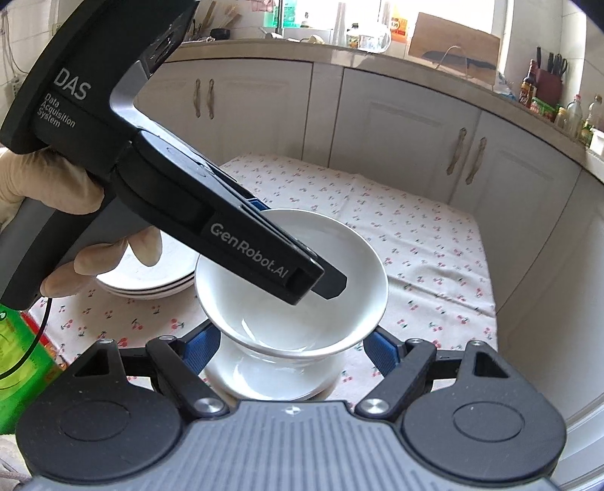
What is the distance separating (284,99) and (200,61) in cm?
33.8

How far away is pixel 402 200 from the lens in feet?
1.759

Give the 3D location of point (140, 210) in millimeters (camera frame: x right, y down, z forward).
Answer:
(-44, -14, 72)

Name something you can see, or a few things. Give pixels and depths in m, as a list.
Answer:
- held bowl (277, 324): 0.170 m

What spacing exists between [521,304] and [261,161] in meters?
0.926

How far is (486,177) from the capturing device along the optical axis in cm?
62.4

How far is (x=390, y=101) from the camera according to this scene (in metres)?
0.628

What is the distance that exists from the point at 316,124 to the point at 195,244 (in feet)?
2.561

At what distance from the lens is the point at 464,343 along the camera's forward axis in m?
0.278

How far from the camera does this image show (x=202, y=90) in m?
0.802

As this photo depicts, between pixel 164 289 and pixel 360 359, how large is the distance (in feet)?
0.695

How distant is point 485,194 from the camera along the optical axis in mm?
654

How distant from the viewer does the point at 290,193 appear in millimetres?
512

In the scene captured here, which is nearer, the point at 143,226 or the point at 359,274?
the point at 143,226

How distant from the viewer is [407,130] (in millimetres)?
659

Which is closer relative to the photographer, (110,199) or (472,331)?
(110,199)

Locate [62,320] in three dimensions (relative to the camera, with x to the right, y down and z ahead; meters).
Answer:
(-0.282, 0.076, 0.252)

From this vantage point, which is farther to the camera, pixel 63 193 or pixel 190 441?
pixel 63 193
